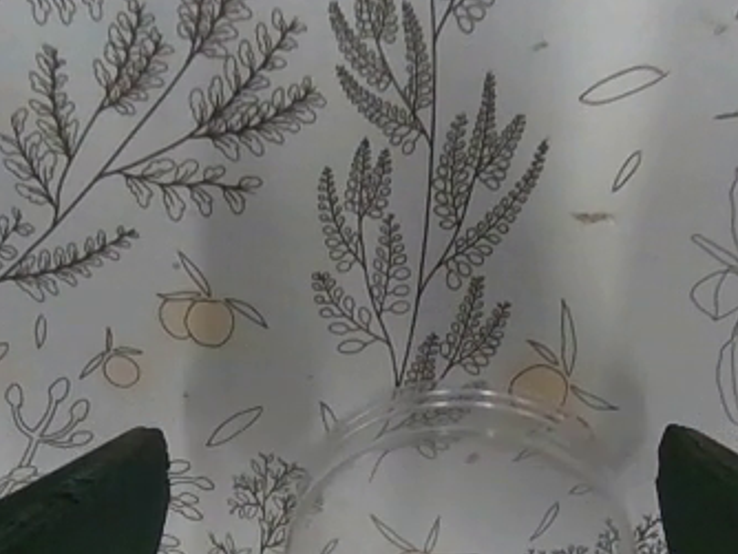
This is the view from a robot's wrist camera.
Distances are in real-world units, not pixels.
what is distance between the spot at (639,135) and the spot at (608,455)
approx. 6.0 cm
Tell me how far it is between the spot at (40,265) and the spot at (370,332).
approx. 5.9 cm
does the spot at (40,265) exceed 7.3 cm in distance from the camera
yes
